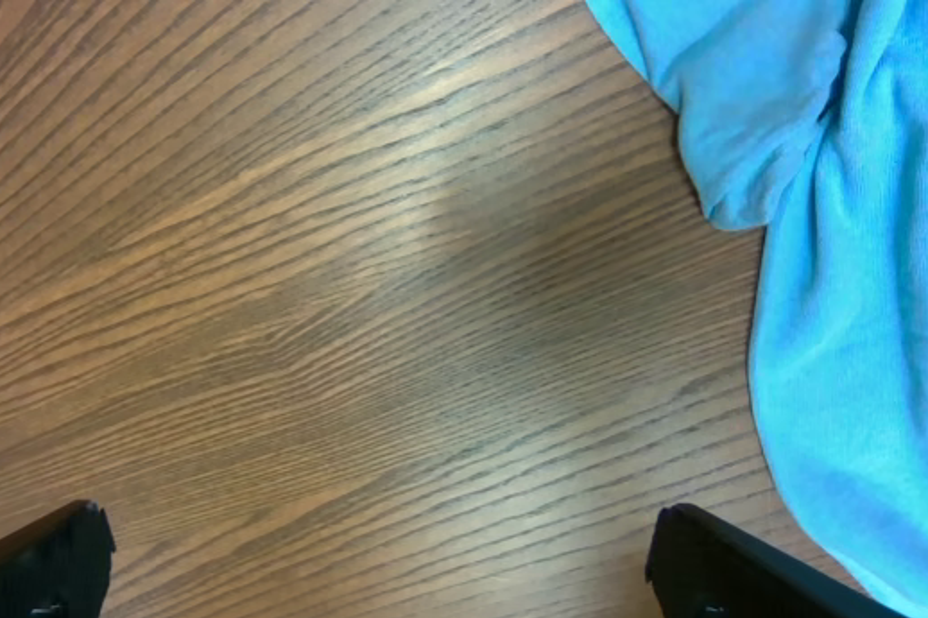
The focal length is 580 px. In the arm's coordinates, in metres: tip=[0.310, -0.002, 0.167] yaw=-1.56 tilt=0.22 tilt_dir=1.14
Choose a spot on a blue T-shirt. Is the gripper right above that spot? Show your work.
Blue T-shirt: at (808, 86)
Where the gripper would land: (459, 270)
Gap right in the image ≈ 0.111 m
Gap up in the image ≈ 0.075 m
Image right, in the arm's axes = (cos(yaw), sin(yaw)) = (cos(-1.56), sin(-1.56)) = (0.011, -1.000)
Image up, in the arm's axes = (-sin(yaw), cos(yaw)) = (1.000, 0.011)
Move = gap right · image right + gap up · image up = 0.111 · (0.011, -1.000) + 0.075 · (1.000, 0.011) = (0.076, -0.110) m
New position = tip + move = (0.310, -0.002) + (0.076, -0.110) = (0.386, -0.112) m
Length of the move = √(0.076² + (-0.110)²) = 0.134 m
Lined up (within 0.02 m)? 0.134 ≥ 0.02, so no
